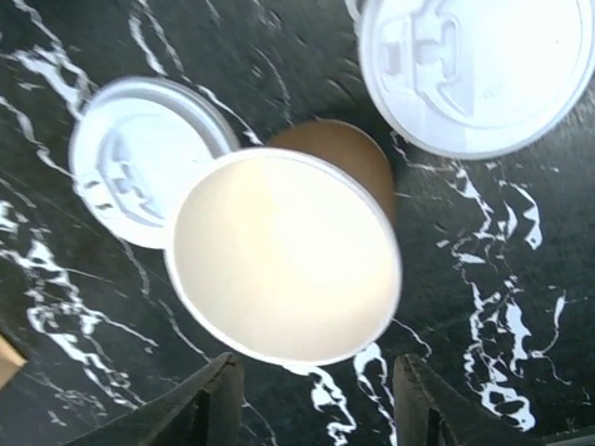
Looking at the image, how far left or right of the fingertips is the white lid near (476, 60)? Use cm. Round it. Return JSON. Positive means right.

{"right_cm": 6}

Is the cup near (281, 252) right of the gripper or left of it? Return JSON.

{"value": "left"}

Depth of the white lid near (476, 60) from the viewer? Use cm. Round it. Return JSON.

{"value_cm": 20}

